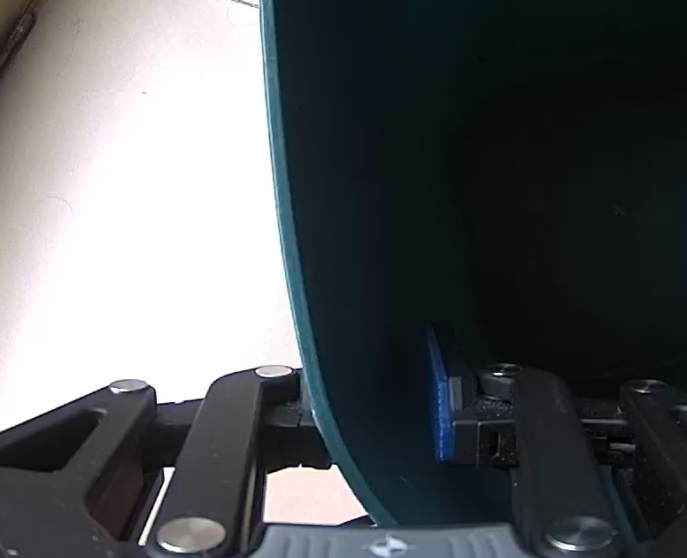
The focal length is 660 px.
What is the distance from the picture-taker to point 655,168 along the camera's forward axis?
0.963 feet

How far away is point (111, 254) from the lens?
1.349ft

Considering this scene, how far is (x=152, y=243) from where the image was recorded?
40.5cm

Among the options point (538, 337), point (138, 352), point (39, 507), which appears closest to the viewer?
point (39, 507)

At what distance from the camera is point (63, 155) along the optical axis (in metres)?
0.428

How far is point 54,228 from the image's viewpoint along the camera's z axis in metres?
0.424

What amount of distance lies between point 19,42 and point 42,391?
10.28 inches

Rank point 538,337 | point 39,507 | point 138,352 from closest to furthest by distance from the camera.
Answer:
point 39,507
point 538,337
point 138,352

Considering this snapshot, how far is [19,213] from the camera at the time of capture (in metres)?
0.433

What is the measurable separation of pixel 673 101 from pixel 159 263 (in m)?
0.312

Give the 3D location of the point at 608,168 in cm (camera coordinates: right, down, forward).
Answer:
(13.0, -5.2, 29.9)

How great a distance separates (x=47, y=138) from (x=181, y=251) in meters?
0.143

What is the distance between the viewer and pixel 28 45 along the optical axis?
1.457 ft

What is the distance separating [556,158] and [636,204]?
0.046 meters

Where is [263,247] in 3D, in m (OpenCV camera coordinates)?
(-0.048, -0.018, 0.388)

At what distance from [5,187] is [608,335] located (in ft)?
1.353

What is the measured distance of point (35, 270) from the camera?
1.393 ft

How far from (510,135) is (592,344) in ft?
0.358

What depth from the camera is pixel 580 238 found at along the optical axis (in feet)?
0.991

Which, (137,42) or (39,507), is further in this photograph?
(137,42)

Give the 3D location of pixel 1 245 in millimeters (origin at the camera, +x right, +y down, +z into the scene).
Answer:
(-250, -16, 435)

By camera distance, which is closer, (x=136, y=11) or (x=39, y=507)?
(x=39, y=507)

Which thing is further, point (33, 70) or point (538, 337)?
point (33, 70)
